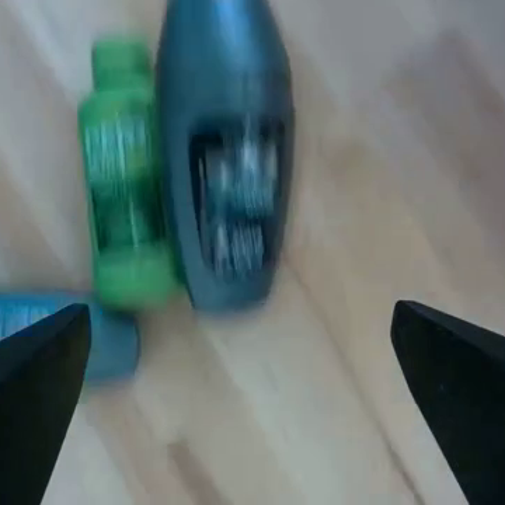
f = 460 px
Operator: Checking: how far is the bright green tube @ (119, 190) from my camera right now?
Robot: 16.4 cm or so.
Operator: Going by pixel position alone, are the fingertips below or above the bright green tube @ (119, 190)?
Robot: The fingertips appear below the bright green tube @ (119, 190) in the picture.
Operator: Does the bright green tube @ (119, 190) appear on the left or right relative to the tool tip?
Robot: left
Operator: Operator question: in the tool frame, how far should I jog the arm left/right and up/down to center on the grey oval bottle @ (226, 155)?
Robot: Shift 0.6 cm left and 3.5 cm up.
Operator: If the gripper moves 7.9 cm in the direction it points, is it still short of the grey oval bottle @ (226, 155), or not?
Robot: No
